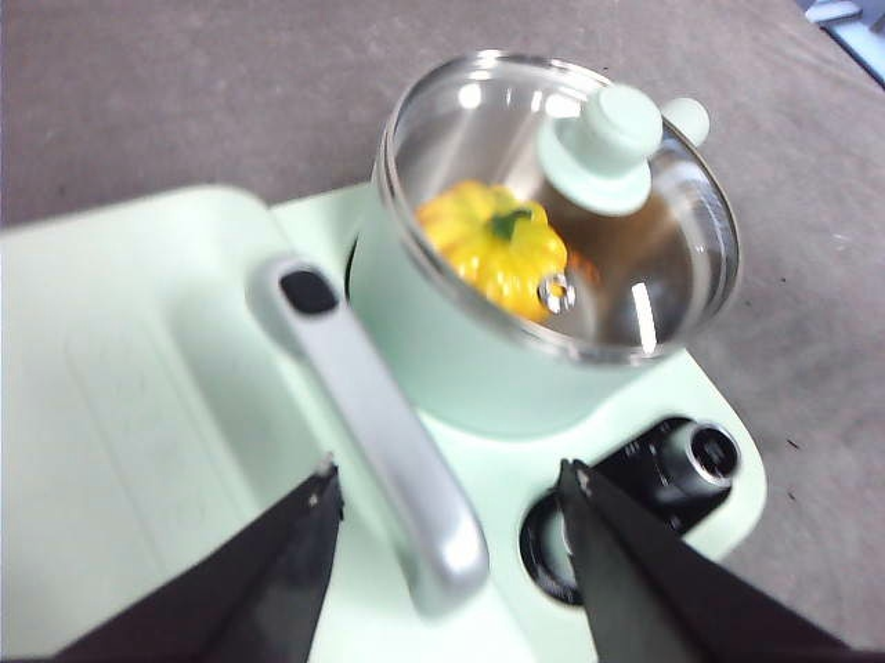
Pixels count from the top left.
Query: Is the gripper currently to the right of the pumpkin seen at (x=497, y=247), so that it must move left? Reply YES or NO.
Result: NO
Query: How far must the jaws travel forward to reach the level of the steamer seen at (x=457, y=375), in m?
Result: 0.127 m or so.
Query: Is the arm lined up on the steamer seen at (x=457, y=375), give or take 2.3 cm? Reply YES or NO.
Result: NO
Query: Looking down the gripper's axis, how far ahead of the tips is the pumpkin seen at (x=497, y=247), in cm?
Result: Still 17.2 cm.
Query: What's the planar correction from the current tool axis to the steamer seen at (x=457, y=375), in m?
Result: It's 0.001 m right and 0.034 m down in the gripper's frame.
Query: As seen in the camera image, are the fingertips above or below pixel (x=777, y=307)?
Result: In the camera image, the fingertips are below pixel (x=777, y=307).
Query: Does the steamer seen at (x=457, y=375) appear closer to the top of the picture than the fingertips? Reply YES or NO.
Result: YES.
